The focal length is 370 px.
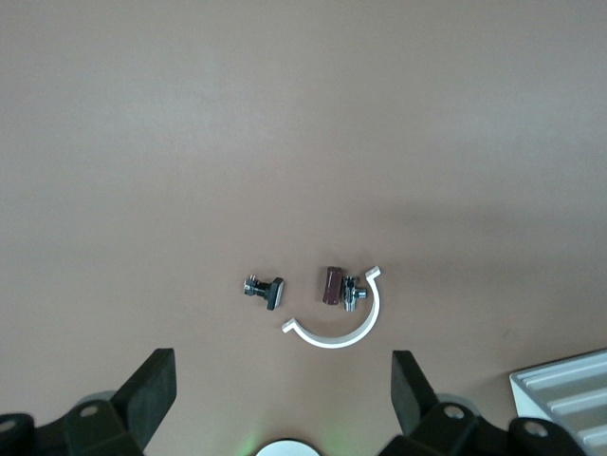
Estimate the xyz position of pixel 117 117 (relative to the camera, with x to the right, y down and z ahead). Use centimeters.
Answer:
(-30.7, -18.6, 59.2)

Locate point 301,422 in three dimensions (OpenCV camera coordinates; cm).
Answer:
(-1.0, 36.3, 69.9)

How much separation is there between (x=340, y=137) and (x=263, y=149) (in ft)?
0.419

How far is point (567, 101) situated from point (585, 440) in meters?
0.505

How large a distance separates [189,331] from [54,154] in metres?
0.375

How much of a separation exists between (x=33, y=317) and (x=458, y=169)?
0.792 metres

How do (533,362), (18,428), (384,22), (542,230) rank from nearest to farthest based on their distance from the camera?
1. (18,428)
2. (384,22)
3. (542,230)
4. (533,362)

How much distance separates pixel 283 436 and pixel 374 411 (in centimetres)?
18.2

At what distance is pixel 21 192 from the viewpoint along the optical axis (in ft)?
2.026

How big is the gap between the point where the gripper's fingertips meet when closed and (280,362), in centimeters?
54.2

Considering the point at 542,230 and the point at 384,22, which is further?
the point at 542,230

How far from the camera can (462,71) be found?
0.572m

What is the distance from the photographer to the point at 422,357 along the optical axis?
67.0 cm

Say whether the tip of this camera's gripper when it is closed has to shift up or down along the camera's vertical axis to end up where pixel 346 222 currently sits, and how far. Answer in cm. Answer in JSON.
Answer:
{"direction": "up", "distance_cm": 7.8}

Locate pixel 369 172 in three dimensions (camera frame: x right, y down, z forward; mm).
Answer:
(103, -98, 605)

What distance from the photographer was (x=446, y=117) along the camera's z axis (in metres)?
0.586

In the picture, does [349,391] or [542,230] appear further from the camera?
[349,391]

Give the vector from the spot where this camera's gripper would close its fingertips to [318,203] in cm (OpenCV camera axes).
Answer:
(3.0, -10.9, 45.2)

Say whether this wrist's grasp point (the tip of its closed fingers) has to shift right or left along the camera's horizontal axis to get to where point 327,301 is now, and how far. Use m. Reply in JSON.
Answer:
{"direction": "right", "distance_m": 0.046}

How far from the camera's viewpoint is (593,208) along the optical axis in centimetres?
61.3

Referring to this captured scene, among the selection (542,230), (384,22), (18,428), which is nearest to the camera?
(18,428)

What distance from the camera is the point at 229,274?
0.643 m

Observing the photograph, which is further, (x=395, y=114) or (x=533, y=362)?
(x=533, y=362)

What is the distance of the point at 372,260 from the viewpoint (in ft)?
2.082

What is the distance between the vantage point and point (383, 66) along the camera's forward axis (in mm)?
572

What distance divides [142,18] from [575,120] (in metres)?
0.701

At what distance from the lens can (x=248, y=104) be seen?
0.586 metres
